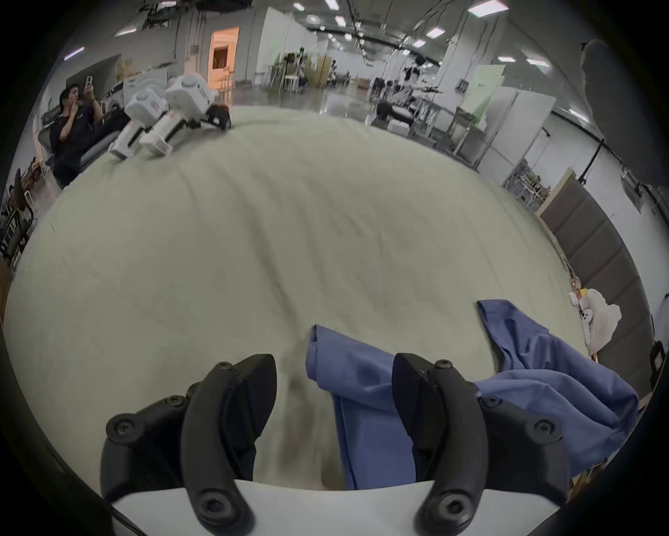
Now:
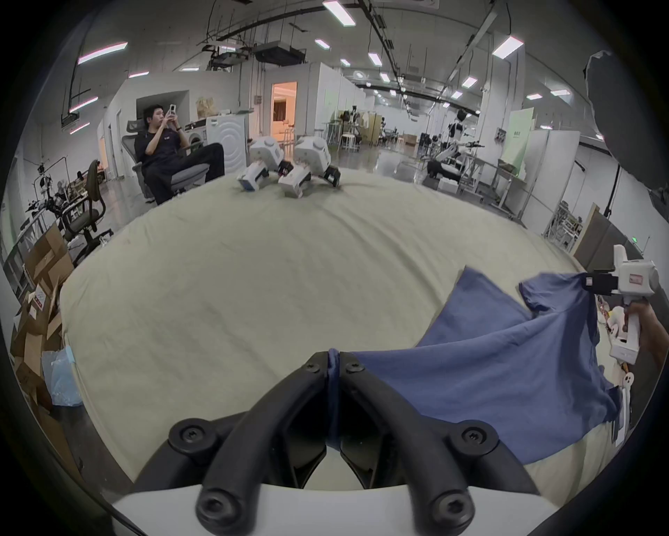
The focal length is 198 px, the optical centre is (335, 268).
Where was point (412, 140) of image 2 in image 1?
[365, 84]
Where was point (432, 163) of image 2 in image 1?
[382, 105]
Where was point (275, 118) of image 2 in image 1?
[215, 66]
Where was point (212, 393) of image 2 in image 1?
out of view
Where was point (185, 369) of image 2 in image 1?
out of view
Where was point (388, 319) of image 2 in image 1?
hidden
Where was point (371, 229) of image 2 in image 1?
[228, 186]
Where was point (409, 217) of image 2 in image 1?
[312, 157]
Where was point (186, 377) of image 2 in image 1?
out of view
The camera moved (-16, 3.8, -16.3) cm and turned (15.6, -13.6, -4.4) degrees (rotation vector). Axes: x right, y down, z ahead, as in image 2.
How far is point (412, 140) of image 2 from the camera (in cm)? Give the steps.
Same point in image 1: (365, 84)
Lens distortion: too large to triangulate
Estimated depth ≈ 544.8 cm
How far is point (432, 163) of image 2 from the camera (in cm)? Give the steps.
Same point in image 1: (382, 105)
Lens distortion: too large to triangulate
Estimated depth ≈ 317.4 cm
